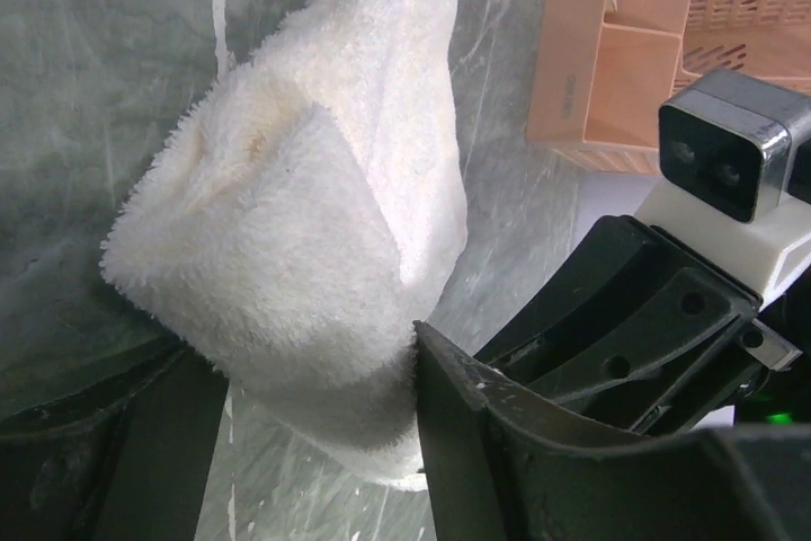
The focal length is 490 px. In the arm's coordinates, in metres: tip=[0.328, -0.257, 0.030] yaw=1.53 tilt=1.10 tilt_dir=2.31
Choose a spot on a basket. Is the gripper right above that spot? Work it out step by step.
Basket: at (622, 55)
Going straight down, the gripper lands at: (255, 315)
Error right in the picture ≈ 0.351 m
Error up in the picture ≈ 0.138 m
Picture right, in the arm's axes = (cos(yaw), sin(yaw)) = (cos(1.53), sin(1.53)) = (0.041, 0.999)
Picture up, in the arm's axes = (-sin(yaw), cos(yaw)) = (-0.999, 0.041)
Move = error right * picture right + error up * picture up = 0.351 * (0.041, 0.999) + 0.138 * (-0.999, 0.041) = (-0.123, 0.356) m
Target = tip + move = (0.328, -0.257) + (-0.123, 0.356) = (0.205, 0.099) m
Length of the move = sqrt((-0.123)^2 + 0.356^2) = 0.377 m
Lined up (within 0.02 m)? 0.377 >= 0.02, so no
